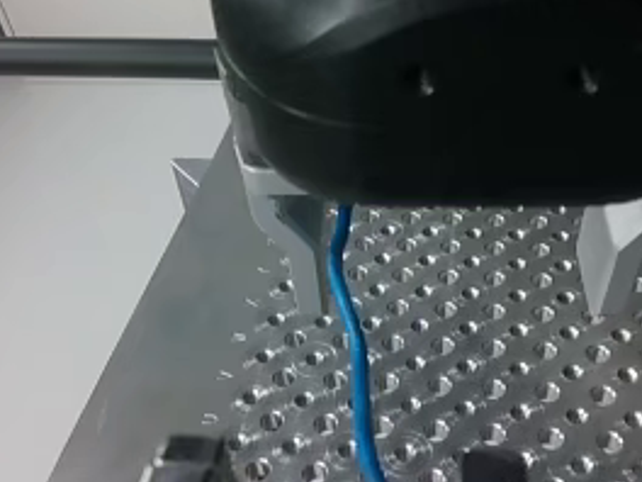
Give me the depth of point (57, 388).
121.4 centimetres

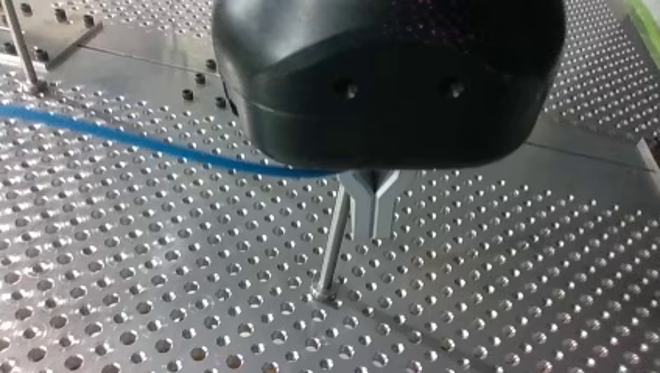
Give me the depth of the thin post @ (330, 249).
27.4 centimetres

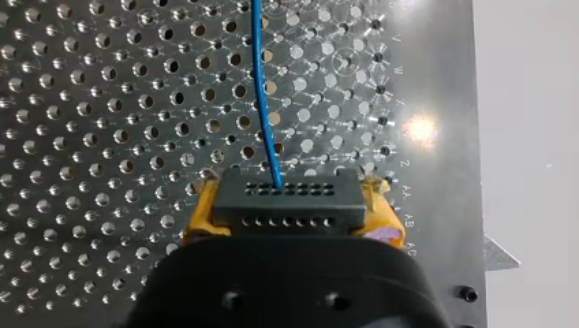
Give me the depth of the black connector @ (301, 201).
11.2 centimetres

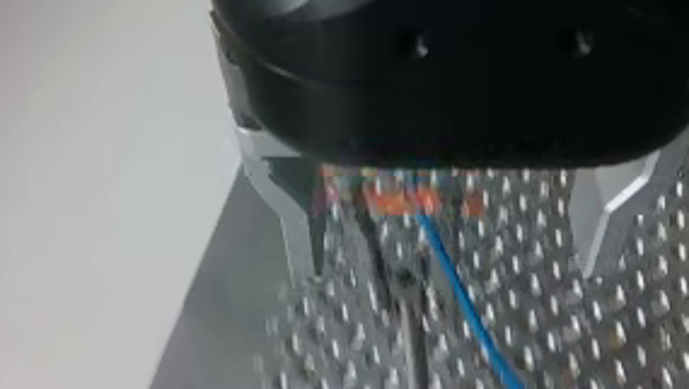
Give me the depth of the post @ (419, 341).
26.3 centimetres

